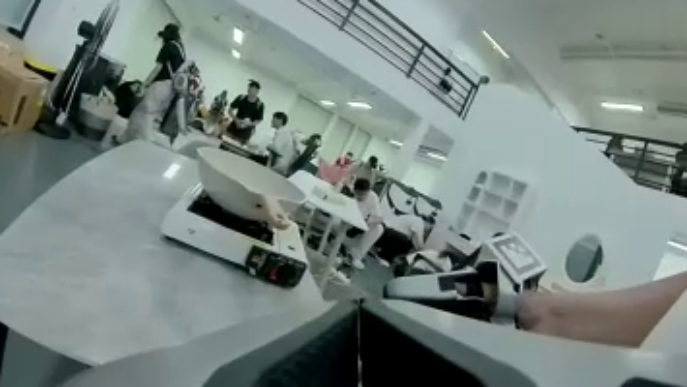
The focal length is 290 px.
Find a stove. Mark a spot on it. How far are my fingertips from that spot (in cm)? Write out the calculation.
Where the fingertips would meet: pixel (376, 298), depth ~ 11.0 cm
Stove: pixel (269, 254), depth ~ 61.9 cm
Ahead = object depth - fingertip depth = 61.9 - 11.0 = 50.9 cm
Right of the fingertips ~ -19.8 cm
Down from the fingertips ~ 14.8 cm
Straight-line distance = sqrt(ahead**2 + right**2 + down**2) = sqrt(50.9**2 + (-19.8)**2 + 14.8**2) = 56.6 cm
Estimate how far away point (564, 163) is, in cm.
346.8
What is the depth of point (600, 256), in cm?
265.7
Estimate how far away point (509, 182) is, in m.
3.969
